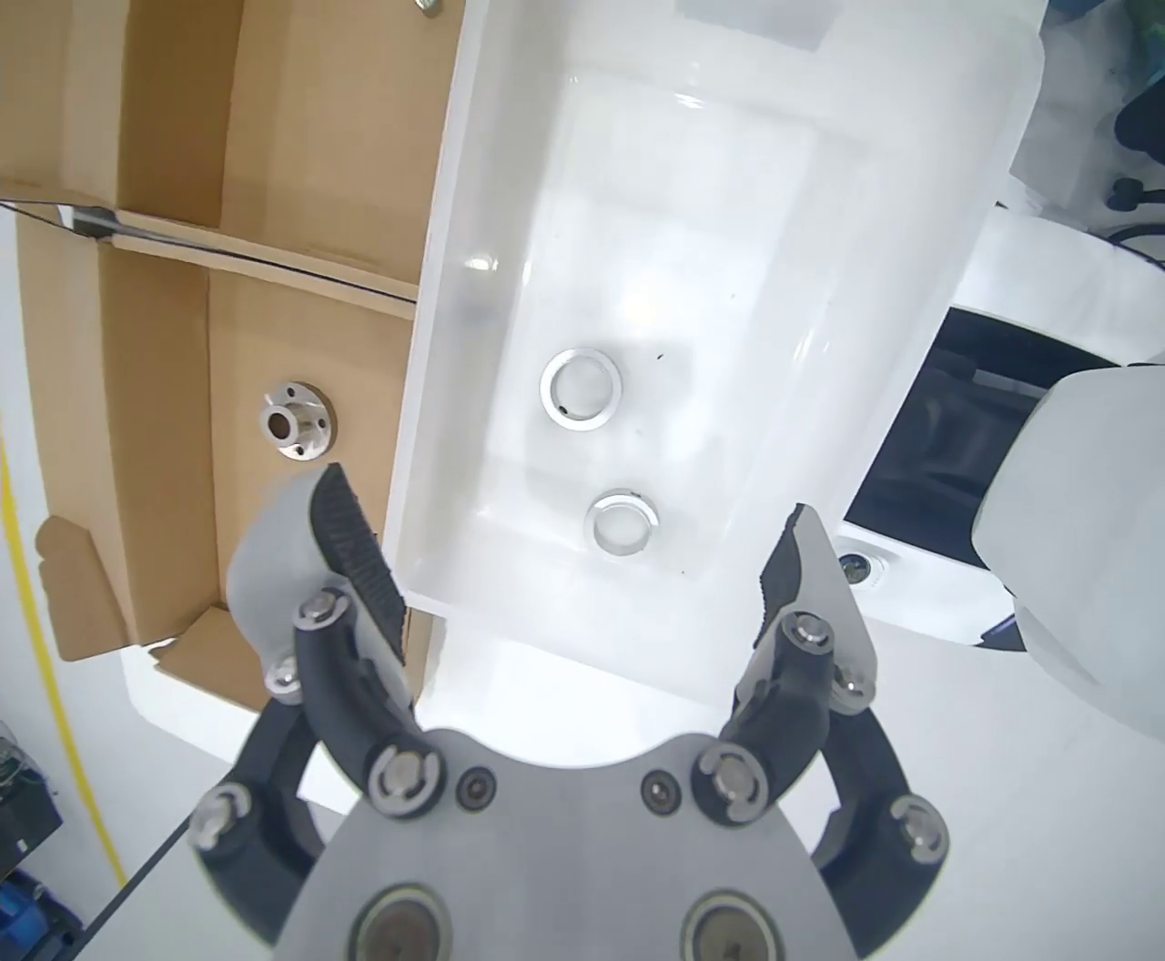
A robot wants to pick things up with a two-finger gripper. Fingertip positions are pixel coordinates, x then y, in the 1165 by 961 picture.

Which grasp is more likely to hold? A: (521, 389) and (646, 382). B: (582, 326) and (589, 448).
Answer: B

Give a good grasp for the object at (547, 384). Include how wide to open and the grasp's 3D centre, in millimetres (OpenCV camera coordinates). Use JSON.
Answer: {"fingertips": [[582, 334], [582, 440]], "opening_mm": 65, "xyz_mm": [10, -60, 270]}

